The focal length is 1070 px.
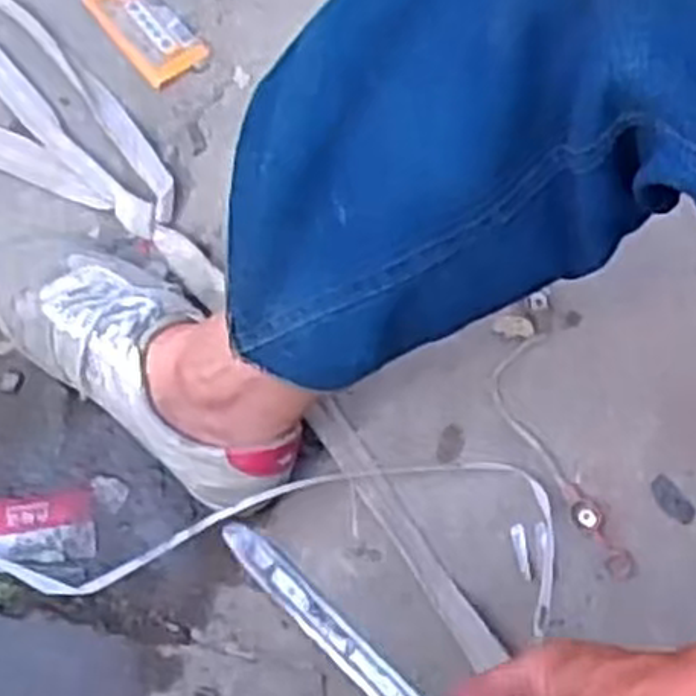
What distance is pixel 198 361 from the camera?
663 millimetres

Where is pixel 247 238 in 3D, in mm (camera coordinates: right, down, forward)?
(-54, -59, 585)

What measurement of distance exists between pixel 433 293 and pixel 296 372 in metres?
0.12

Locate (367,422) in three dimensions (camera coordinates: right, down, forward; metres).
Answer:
(0.014, 0.052, 0.738)

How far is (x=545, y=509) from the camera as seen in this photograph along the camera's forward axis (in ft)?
2.33

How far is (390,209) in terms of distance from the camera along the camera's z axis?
0.51 metres

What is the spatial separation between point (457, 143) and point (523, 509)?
12.79 inches

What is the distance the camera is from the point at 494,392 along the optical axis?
2.442 ft

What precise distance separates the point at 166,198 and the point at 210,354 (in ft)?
0.66

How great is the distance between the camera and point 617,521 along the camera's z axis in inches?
27.79

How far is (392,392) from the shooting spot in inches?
29.39

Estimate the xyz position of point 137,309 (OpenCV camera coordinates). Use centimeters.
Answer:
(-13.4, -2.4, 69.6)

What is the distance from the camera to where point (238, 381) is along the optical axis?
653mm

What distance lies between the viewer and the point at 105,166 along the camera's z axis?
0.83 m

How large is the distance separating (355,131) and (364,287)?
83mm

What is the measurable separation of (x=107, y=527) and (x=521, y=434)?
0.29 m

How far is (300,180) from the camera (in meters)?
0.54
